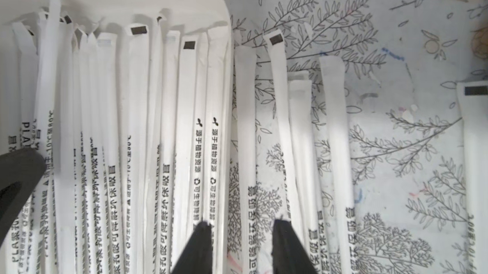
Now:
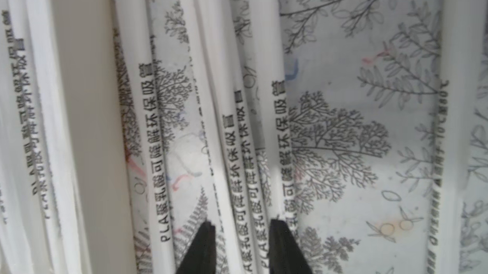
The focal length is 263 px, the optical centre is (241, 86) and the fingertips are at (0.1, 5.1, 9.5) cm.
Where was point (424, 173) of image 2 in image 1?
out of view
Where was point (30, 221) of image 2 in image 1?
out of view
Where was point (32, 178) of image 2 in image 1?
[153, 265]
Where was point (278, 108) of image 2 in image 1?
[350, 227]
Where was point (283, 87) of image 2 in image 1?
[353, 212]
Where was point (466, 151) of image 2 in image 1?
out of view
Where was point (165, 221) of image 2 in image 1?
out of view
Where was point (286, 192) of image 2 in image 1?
out of view
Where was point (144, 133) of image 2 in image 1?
[246, 237]
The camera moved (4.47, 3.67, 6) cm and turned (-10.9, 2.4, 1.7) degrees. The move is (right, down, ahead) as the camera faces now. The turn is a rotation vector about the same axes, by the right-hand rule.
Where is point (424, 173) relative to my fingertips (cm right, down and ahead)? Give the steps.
Same point in image 1: out of view, so can't triangulate
Depth: about 12.0 cm
Right of the camera: about 8.4 cm
Down from the camera: about 3.7 cm
Offset = (right, down, depth) - fingertips = (8.4, 3.7, 12.0) - (0.1, 5.1, 9.5) = (8.3, -1.4, 2.5) cm
If I closed now, would that point be between the fingertips? no
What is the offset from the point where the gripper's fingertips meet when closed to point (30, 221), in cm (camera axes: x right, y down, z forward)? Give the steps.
Same point in image 1: out of view, so can't triangulate
Depth: about 14.1 cm
Right of the camera: about -11.4 cm
Down from the camera: about 6.8 cm
Offset = (right, down, depth) - fingertips = (-11.4, 6.8, 14.1) - (0.1, 5.1, 9.5) = (-11.5, 1.7, 4.6) cm
If I closed now, would that point be between the fingertips? no
